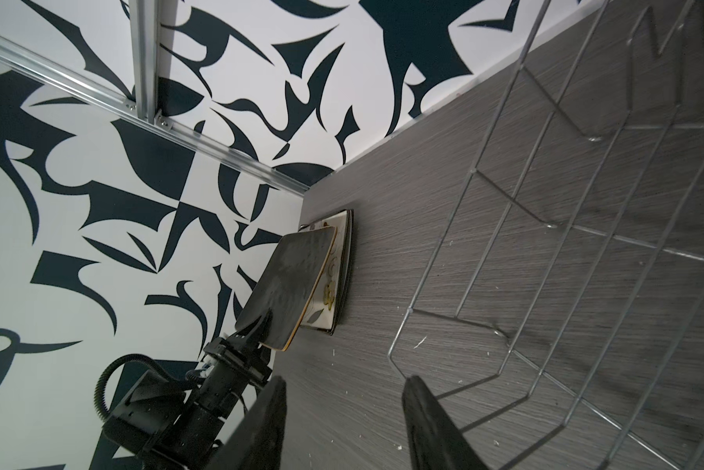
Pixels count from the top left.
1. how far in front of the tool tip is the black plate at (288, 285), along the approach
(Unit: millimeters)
310 mm
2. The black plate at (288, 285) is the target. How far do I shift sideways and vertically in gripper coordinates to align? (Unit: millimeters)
Left by 96 mm, down by 184 mm
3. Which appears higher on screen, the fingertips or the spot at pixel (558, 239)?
The spot at pixel (558, 239)
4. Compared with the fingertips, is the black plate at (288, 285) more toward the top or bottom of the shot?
Top
